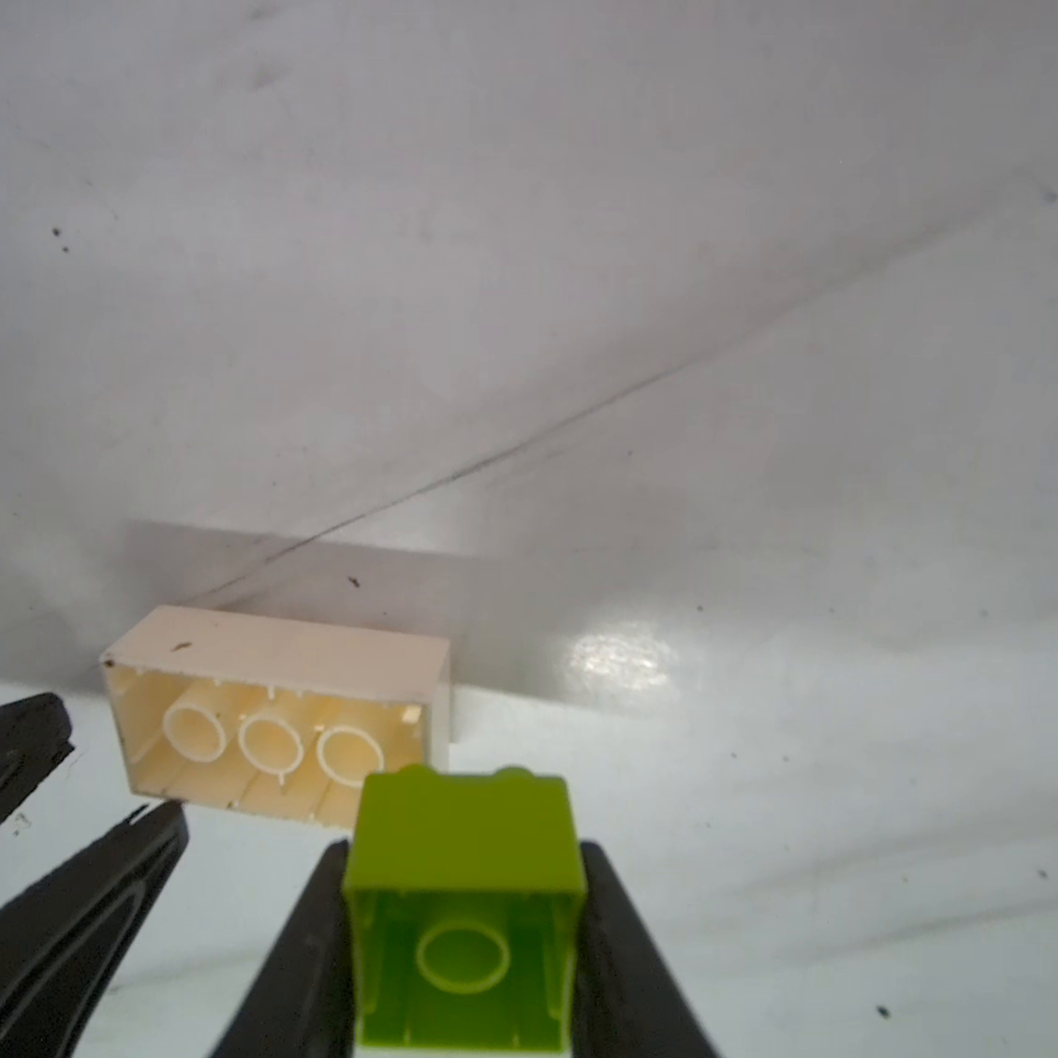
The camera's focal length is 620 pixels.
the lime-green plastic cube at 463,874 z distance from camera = 8 cm.
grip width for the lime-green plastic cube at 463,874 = 3 cm.
